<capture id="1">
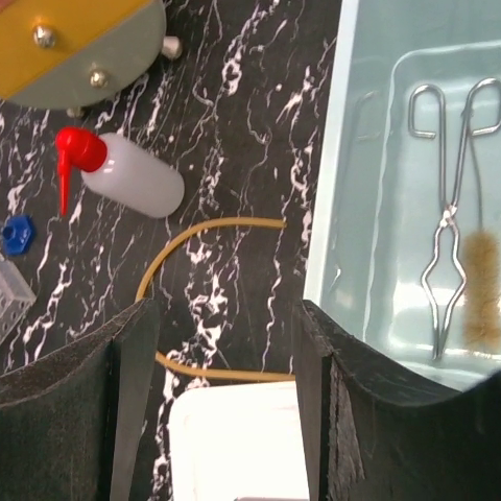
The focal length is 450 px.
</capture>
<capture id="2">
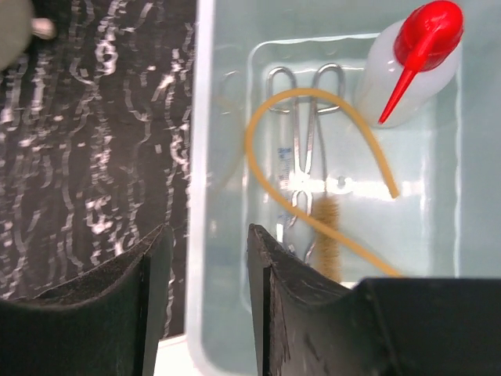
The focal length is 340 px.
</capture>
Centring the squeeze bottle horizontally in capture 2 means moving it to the left.
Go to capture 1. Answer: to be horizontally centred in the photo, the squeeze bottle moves right.
